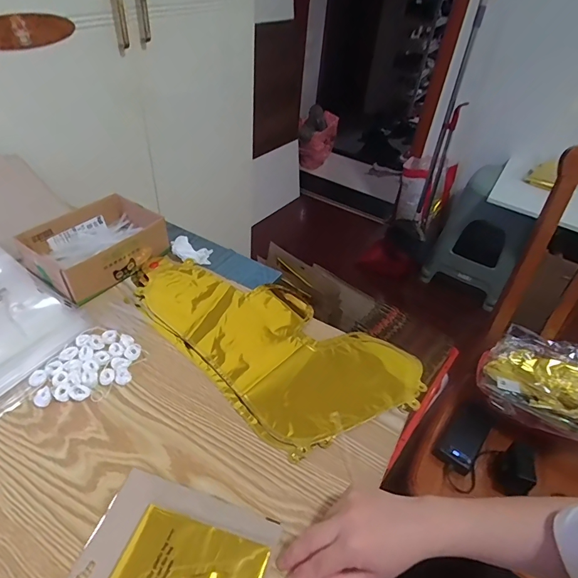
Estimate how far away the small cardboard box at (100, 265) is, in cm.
63.4
